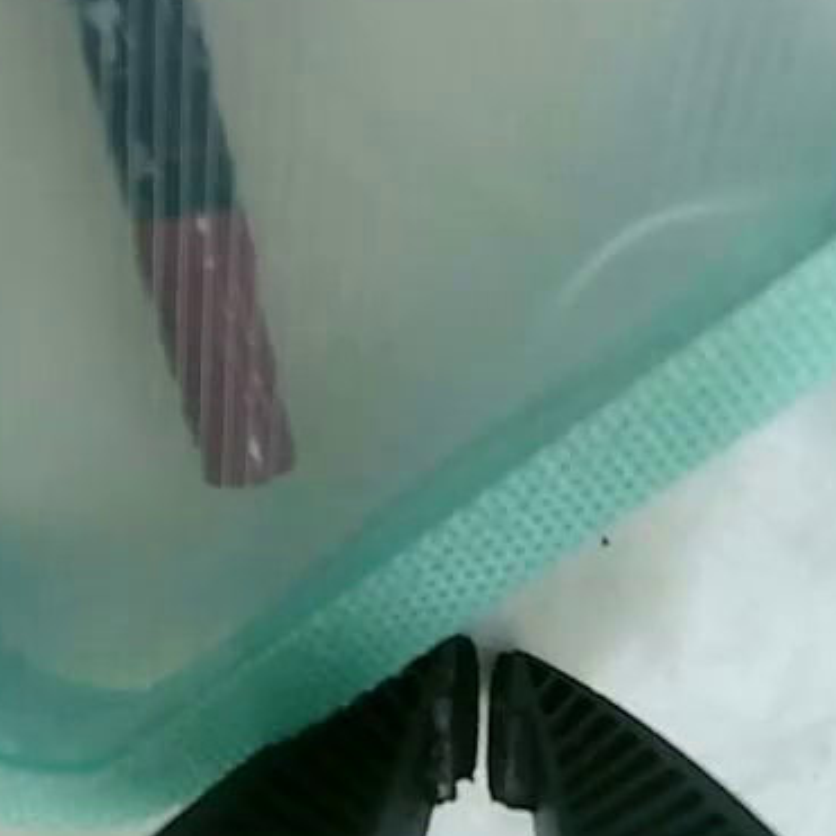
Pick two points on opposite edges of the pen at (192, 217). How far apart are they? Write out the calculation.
Physical size ≈ 1.0 cm
Endpoints: (135, 232), (240, 205)
Size in pixels = √((240 − 135)² + (232 − 205)²) = 108 px
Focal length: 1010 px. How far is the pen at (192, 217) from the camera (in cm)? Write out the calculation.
Depth = focal length × physical size / size in pixels = 1010 × 1.0 / 108 = 9.4 cm
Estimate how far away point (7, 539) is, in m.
0.12
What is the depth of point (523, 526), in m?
0.10
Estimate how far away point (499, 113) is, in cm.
10.8
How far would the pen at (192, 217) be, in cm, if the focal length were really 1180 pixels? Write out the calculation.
Depth = focal length × physical size / size in pixels = 1180 × 1.0 / 108 = 10.9 cm
